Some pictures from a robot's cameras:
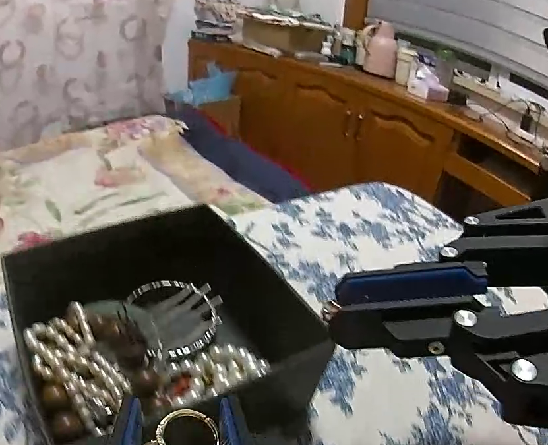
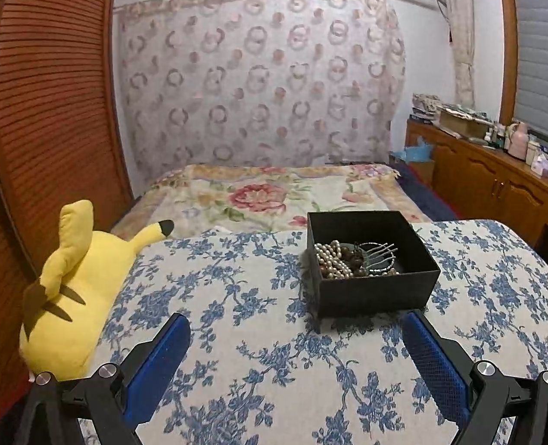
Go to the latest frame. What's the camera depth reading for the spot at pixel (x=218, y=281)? Approximately 32.0 centimeters.
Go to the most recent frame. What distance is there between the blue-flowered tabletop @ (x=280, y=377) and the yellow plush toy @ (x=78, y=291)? Approximately 47.1 centimeters.
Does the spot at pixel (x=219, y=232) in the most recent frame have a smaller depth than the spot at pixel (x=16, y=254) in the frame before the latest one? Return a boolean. False
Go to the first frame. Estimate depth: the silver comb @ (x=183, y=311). Approximately 24.1 centimeters.
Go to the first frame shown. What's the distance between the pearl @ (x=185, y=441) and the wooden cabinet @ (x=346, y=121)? Approximately 155.6 centimeters.
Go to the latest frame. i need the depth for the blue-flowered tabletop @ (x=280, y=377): Approximately 20.6 centimeters.
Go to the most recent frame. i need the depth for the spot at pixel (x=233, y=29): Approximately 160.8 centimeters.
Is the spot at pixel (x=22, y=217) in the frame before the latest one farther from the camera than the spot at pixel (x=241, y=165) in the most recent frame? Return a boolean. False
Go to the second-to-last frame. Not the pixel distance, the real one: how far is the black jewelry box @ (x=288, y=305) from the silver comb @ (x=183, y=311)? Approximately 7.8 centimeters.
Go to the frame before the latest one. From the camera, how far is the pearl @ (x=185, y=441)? Approximately 11.1 centimeters.
